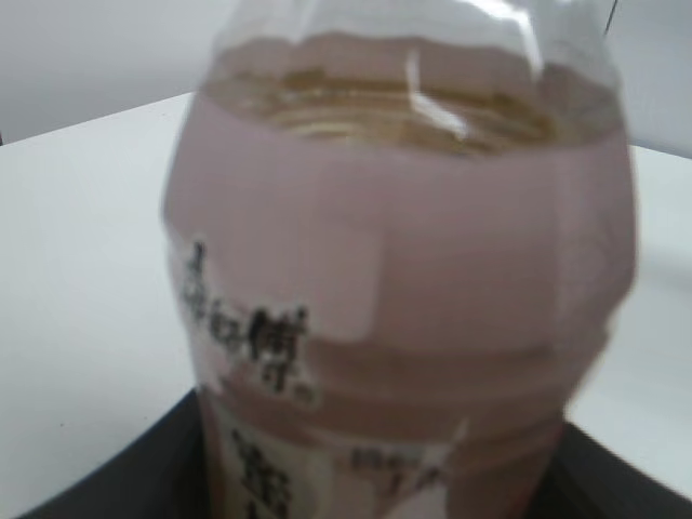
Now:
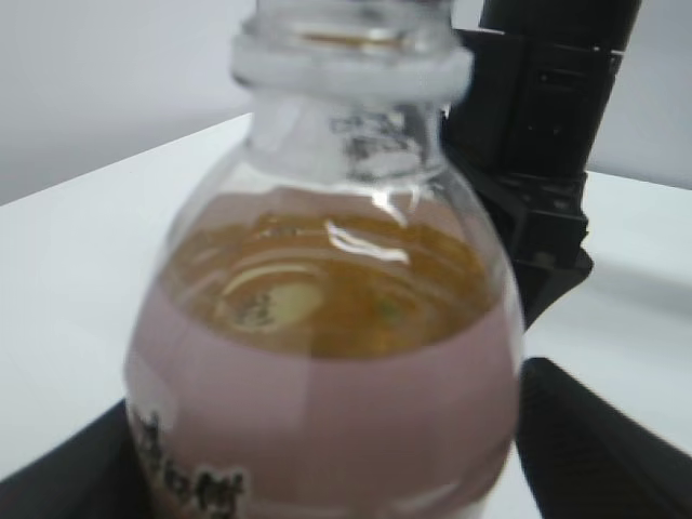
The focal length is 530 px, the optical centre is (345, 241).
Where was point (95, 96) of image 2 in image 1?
[124, 37]
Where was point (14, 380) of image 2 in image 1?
[31, 303]
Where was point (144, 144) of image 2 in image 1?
[170, 91]
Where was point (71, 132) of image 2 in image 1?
[98, 72]
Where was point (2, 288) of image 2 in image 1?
[23, 215]
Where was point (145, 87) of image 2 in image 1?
[174, 31]
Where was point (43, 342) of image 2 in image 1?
[63, 269]
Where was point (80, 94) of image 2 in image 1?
[109, 33]
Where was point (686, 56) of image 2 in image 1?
out of view
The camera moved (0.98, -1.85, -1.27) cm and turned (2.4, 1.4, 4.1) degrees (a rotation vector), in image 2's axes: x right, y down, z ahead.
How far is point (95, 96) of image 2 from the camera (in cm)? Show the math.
In image 1: (124, 37)
Lens distortion: small
Corrected for the turn = (124, 37) rotated by (-2.4, -1.4, -4.1) degrees = (99, 77)
Shift in y = 77 - 96 = -19 px
Pixels from centre = 77 - 241 = -164 px
Depth = (focal length · move down - pixels from centre · move ahead) / shift = (530 · (-1.85) - (-164) · (-1.27)) / (-19) = (-980.5 - 208.28) / (-19) = -1188.78 / (-19) = 62.6 cm
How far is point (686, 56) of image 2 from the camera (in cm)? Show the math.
In image 1: out of view, so can't triangulate
Depth ≈ 50.2 cm
